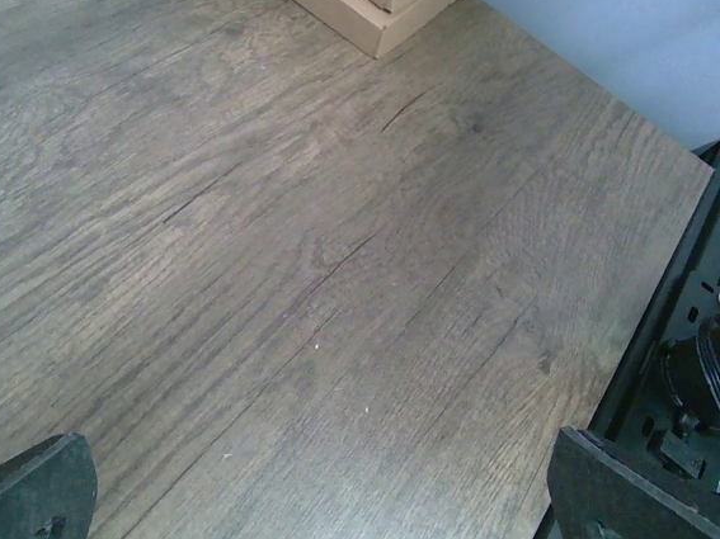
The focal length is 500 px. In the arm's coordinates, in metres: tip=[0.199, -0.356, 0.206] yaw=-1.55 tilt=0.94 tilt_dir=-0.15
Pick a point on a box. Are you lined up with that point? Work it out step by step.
Box: at (377, 29)
Spot straight below the gripper: (240, 512)
Error right in the image ≈ 0.088 m
Error up in the image ≈ 0.366 m
Image right, in the arm's axes = (cos(yaw), sin(yaw)) = (cos(-1.55), sin(-1.55)) = (0.021, -1.000)
Image up, in the arm's axes = (-sin(yaw), cos(yaw)) = (1.000, 0.021)
Move = error right × image right + error up × image up = 0.088 × (0.021, -1.000) + 0.366 × (1.000, 0.021) = (0.368, -0.080) m
New position = tip + move = (0.199, -0.356) + (0.368, -0.080) = (0.567, -0.436) m
Distance to move = √(0.368² + (-0.080)²) = 0.377 m
Lined up (within 0.02 m)? 0.377 ≥ 0.02, so no
